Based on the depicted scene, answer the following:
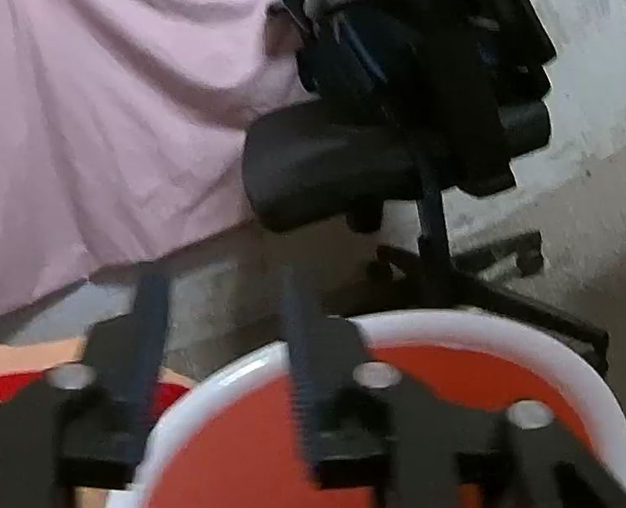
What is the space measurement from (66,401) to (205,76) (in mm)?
977

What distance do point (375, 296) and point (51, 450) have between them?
1.181 meters

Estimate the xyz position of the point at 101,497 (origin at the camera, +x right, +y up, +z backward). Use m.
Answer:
(-0.113, -0.148, -0.257)

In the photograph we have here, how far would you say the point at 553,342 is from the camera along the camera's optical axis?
0.282m

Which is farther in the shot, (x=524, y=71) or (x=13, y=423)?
(x=524, y=71)

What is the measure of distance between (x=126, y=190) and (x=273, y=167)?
0.468 metres

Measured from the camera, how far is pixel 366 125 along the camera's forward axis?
0.665 meters

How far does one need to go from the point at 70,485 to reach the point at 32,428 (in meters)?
0.011

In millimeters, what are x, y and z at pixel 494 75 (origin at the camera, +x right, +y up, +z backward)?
(228, 204, -568)

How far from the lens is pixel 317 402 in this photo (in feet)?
0.267

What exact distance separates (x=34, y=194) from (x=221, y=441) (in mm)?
867

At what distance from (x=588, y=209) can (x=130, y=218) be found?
1.159 meters

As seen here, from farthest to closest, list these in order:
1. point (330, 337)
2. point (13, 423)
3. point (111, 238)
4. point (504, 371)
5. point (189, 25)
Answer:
point (111, 238)
point (189, 25)
point (504, 371)
point (330, 337)
point (13, 423)

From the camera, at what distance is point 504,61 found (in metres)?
0.564

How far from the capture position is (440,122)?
54.3cm

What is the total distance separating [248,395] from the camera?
0.339 meters

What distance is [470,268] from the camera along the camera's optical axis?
0.963 meters

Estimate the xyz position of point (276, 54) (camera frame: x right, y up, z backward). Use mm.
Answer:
(-67, 400, -972)

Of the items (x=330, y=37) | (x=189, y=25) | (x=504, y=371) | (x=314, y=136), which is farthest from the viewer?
(x=189, y=25)

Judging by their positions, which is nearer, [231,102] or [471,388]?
[471,388]

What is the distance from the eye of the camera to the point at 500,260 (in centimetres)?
101.9

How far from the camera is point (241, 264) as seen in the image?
3.853 ft
